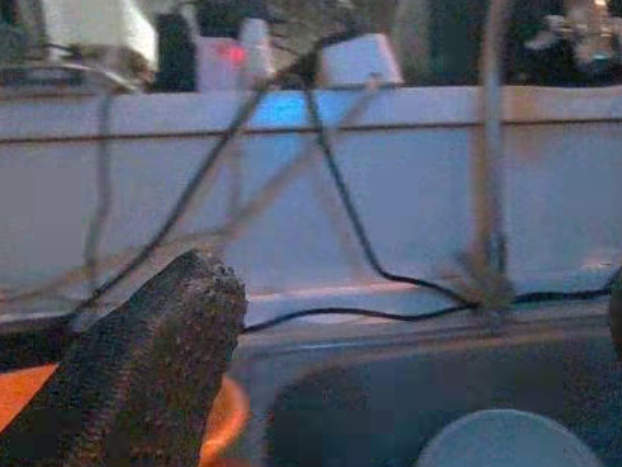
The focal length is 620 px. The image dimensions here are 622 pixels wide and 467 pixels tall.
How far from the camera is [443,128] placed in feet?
2.01

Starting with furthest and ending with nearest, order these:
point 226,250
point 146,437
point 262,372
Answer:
point 226,250
point 262,372
point 146,437

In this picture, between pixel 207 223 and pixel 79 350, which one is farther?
pixel 207 223

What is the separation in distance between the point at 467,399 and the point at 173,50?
0.46 metres

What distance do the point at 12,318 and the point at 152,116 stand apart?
0.23 meters

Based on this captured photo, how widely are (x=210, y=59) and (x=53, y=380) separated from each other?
0.61m

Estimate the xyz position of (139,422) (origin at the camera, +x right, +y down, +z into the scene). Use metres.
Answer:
(-0.019, 0.021, 0.070)

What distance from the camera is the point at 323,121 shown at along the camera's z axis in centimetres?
58.9

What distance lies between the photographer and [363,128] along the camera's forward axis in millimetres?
608

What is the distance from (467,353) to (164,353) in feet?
1.71

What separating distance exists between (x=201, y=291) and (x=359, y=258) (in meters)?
0.55

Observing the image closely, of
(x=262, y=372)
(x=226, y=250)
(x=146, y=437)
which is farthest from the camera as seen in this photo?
(x=226, y=250)

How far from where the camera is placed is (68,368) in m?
0.07

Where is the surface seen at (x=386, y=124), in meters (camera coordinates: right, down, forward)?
(0.075, -0.107, 0.599)

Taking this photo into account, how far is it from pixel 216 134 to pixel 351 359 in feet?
0.81

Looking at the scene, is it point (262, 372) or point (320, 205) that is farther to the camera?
point (320, 205)

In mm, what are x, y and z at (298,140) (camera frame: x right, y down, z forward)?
(-10, -91, 609)

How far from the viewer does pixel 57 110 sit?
0.57 m

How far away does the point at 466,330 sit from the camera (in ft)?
1.88

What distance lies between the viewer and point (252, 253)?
62.5cm

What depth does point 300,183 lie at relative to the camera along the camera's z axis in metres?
0.62

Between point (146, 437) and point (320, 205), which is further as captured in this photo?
point (320, 205)

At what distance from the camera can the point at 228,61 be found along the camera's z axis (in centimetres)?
64.1
